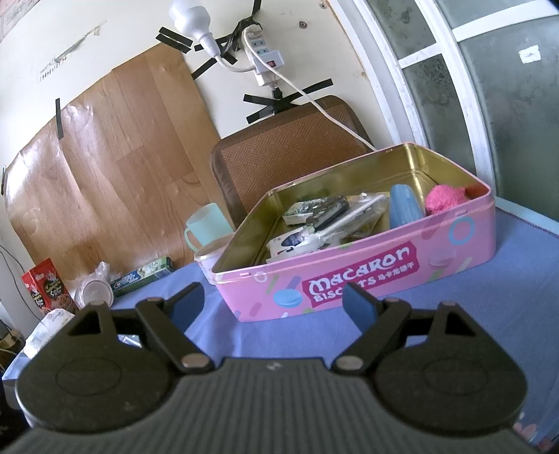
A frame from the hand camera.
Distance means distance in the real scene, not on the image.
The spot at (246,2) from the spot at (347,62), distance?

316 mm

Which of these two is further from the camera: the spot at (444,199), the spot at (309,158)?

the spot at (309,158)

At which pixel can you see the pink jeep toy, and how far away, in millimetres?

The camera can't see the pink jeep toy from here.

